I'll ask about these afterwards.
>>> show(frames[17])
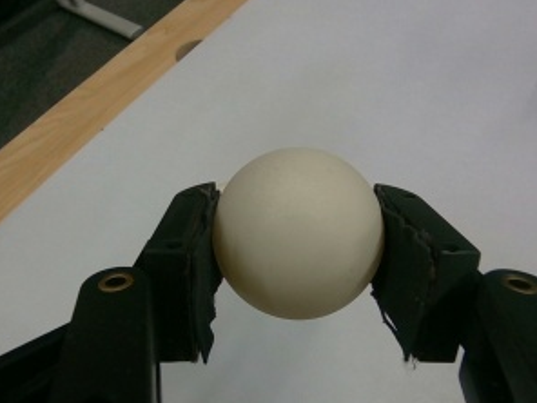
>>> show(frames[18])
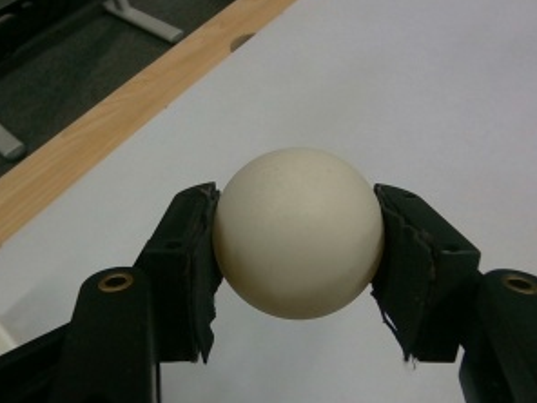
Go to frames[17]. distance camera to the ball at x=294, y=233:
0.078 meters.
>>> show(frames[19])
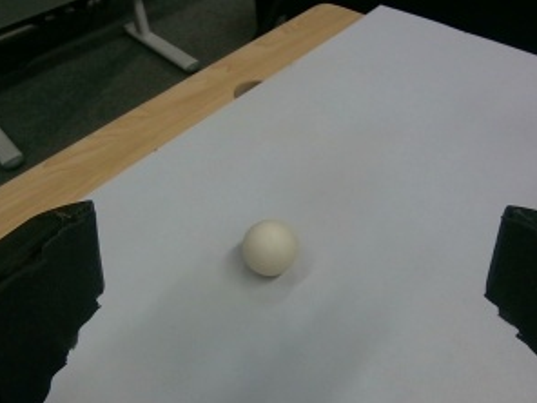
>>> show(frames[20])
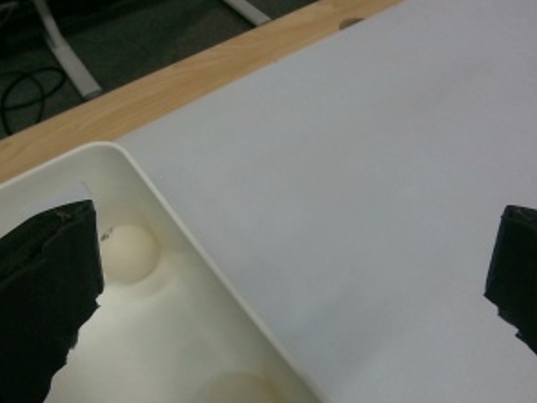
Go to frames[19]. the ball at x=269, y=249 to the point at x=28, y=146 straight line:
1.401 meters.
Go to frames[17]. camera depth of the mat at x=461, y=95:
0.359 meters.
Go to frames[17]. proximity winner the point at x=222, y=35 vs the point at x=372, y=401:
The point at x=372, y=401.
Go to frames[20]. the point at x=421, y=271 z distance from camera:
0.290 meters.
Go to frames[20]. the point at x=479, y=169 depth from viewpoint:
0.349 meters.
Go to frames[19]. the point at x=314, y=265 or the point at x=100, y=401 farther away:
The point at x=314, y=265.
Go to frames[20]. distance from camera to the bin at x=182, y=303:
0.272 meters.
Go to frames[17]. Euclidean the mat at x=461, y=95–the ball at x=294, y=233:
0.343 meters.
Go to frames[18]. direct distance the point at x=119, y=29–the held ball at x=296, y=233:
1.921 meters.
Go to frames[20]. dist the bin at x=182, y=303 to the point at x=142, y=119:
0.232 meters.
